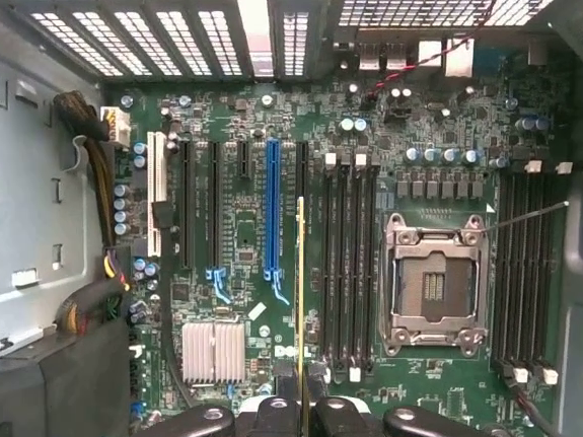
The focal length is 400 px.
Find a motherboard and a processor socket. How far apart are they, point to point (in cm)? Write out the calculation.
Motherboard: at (428, 304), depth ~ 28.5 cm
Processor socket: at (433, 268), depth ~ 28.4 cm
Difference across the image ~ 2.6 cm
Depth difference = 28.5 - 28.4 = 0.1 cm
Distance = sqrt(difference across the image**2 + depth difference**2) = sqrt(2.6**2 + 0.1**2) = 2.6 cm
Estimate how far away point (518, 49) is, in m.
0.264
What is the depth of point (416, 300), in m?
0.286
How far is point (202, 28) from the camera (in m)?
0.205
